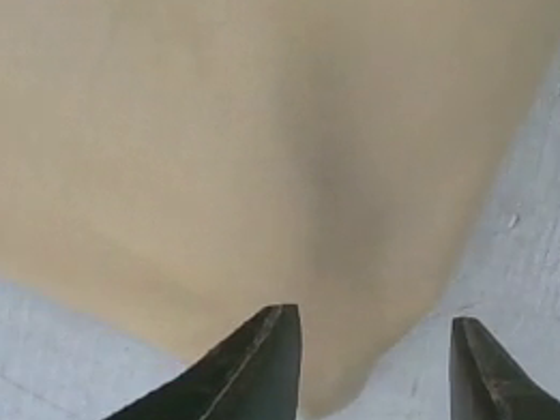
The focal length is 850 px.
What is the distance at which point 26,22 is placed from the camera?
223mm

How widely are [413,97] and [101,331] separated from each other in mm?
106

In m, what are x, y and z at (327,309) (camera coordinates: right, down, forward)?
(0.013, 0.027, 0.227)

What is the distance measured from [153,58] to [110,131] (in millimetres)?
22

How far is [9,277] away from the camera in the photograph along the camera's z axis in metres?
0.239

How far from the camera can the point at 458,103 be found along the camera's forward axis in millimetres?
210

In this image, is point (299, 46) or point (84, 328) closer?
point (299, 46)

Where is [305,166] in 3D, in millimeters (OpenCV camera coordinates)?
(7, -11, 219)

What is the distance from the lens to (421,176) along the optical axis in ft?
0.706

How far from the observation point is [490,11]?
0.204 meters

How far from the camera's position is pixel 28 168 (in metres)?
0.231

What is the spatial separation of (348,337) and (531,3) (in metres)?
0.099

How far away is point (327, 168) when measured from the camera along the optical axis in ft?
0.717

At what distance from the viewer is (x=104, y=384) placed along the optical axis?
0.792 ft

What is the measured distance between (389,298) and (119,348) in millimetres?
76

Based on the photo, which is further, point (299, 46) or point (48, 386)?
point (48, 386)

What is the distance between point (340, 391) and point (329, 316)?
0.072 ft

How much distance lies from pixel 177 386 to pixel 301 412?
0.132m

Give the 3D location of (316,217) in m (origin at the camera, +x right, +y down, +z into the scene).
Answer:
(0.010, 0.002, 0.222)

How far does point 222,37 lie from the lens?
21.6 cm
